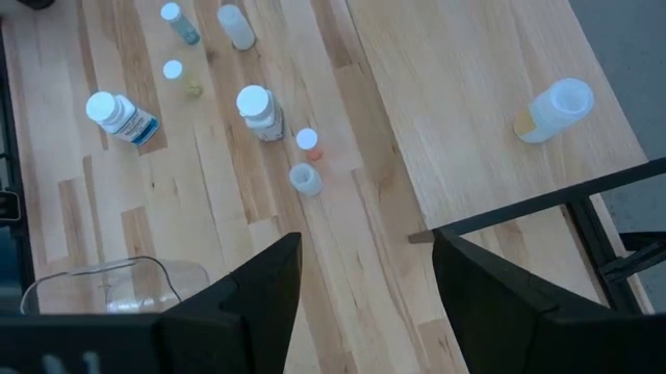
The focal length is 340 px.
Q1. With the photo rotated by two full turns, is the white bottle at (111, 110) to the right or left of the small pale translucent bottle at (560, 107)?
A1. left

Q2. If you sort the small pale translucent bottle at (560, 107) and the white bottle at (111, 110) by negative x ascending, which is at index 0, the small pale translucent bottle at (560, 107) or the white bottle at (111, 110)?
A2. the small pale translucent bottle

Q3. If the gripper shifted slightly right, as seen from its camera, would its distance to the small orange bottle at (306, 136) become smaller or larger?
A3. larger

